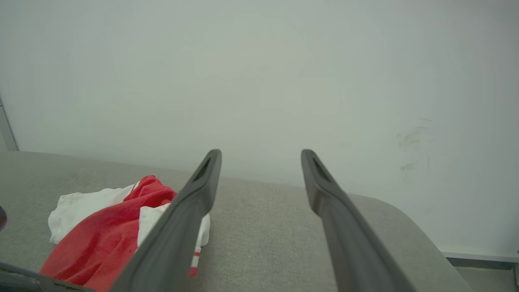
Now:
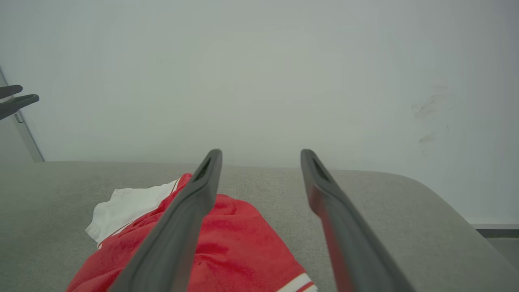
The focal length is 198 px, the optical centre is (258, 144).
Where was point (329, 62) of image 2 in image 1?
[324, 84]
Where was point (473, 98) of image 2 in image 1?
[453, 134]
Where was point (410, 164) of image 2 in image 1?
[390, 190]
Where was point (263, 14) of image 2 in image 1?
[265, 31]
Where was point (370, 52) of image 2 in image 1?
[363, 80]
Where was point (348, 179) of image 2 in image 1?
hidden
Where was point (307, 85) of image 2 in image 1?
[301, 104]
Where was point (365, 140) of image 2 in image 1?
[351, 162]
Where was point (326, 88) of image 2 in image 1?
[318, 109]
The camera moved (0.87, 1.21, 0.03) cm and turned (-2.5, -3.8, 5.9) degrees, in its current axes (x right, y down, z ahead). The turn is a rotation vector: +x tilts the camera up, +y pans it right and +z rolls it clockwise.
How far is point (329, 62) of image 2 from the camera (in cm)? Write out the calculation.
Same point in image 1: (324, 84)
Lens distortion: small
Without the rotation = (324, 84) rotated by (2.5, 3.8, -5.9) degrees = (333, 65)
Shift in x = 333 - 329 = 4 px, too small to triangulate
Depth by eye: about 52.2 cm
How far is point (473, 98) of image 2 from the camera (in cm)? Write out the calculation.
Same point in image 1: (453, 134)
Lens distortion: too large to triangulate
Depth by eye: about 50.4 cm
